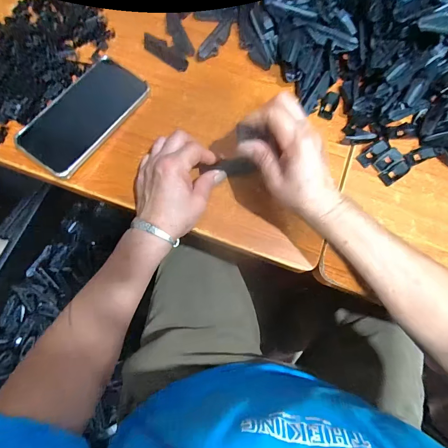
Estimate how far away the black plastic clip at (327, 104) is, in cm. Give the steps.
Endpoints: (333, 91), (324, 119)
Real span ≈ 3.9 cm
Span in pixels = √((333 - 324)² + (119 - 91)²) = 29 px
Focal length ≈ 300 px
Depth = focal length · real span / span in pixels = 300 · 3.9 / 29 = 40.3 cm
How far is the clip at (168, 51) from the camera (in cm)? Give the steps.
Endpoints: (143, 38), (188, 66)
Real span ≈ 7.3 cm
Span in pixels = √((188 - 143)² + (66 - 38)²) = 53 px
Depth = focal length · real span / span in pixels = 300 · 7.3 / 53 = 41.3 cm
